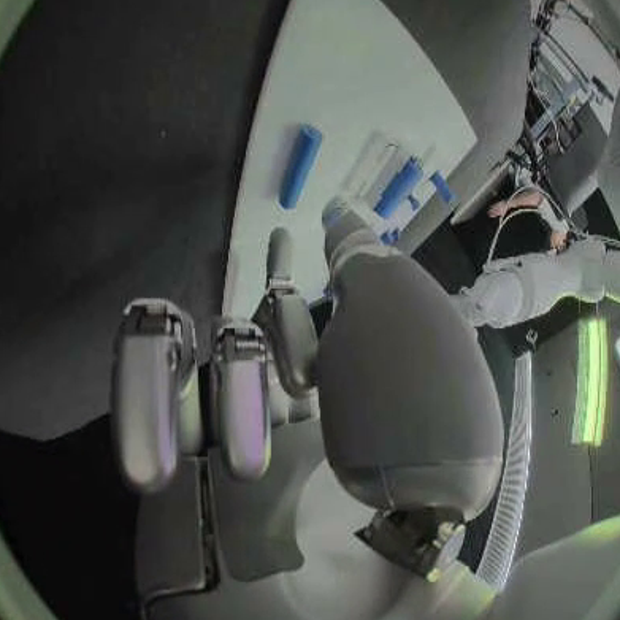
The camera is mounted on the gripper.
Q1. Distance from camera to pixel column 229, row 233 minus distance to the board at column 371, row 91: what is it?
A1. 4.8 cm

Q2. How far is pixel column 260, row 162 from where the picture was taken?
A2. 11.9 cm

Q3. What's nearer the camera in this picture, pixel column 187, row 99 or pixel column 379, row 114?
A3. Pixel column 187, row 99

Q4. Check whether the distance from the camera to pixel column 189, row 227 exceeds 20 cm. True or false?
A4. False

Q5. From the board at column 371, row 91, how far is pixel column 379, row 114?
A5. 2.5 cm

